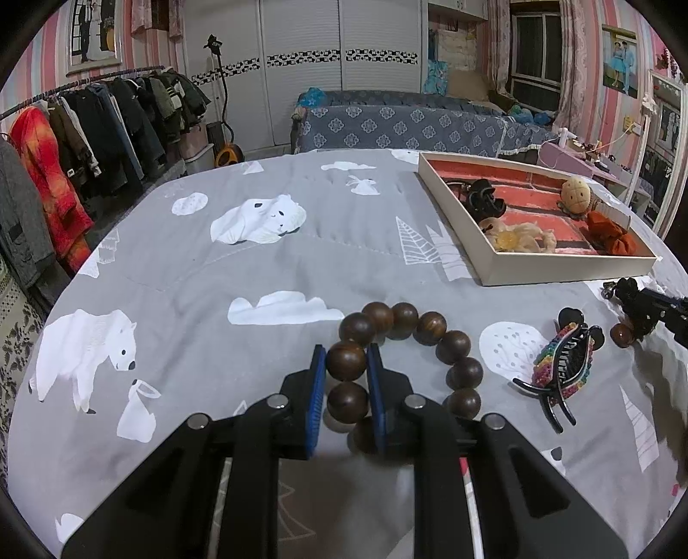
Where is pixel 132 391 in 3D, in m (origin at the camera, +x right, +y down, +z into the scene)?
(-0.148, 0.076, 0.129)

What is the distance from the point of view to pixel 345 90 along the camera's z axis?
2594mm

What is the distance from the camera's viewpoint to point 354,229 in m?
0.252

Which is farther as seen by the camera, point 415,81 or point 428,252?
point 415,81

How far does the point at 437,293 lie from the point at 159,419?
8.34 inches

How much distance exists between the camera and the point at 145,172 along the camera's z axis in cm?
125.2

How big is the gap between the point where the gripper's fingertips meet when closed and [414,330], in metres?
0.051

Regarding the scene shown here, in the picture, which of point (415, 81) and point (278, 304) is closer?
point (278, 304)

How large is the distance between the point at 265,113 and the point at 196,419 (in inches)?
138.42

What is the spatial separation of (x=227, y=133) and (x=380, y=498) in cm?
342.3

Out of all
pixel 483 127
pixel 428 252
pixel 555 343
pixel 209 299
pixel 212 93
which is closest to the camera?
pixel 555 343

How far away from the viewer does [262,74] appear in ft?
7.647

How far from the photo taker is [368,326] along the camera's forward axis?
131 mm

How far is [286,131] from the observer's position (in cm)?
290.4

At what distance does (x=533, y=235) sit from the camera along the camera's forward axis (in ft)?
0.624

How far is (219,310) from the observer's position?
0.181 meters

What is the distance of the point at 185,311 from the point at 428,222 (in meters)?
0.243

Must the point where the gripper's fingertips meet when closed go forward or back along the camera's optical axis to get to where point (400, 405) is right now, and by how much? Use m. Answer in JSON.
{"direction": "back", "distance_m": 0.057}

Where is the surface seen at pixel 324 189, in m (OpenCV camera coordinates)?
(-0.025, -0.116, 0.318)

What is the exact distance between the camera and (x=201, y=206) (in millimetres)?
305

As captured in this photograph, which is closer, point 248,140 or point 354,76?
point 354,76

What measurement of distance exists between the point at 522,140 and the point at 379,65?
2.153 meters

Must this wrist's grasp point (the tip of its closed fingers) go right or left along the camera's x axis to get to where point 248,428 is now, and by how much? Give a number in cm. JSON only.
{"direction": "left", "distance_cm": 2.6}

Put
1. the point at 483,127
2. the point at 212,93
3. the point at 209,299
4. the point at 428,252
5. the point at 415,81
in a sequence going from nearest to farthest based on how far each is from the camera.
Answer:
the point at 209,299
the point at 428,252
the point at 483,127
the point at 212,93
the point at 415,81

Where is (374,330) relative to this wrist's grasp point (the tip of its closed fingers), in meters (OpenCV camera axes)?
(0.015, -0.010, 0.003)

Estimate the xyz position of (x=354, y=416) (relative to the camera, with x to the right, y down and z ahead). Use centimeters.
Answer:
(0.4, 5.6, 10.1)

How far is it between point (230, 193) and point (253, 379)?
0.903 ft
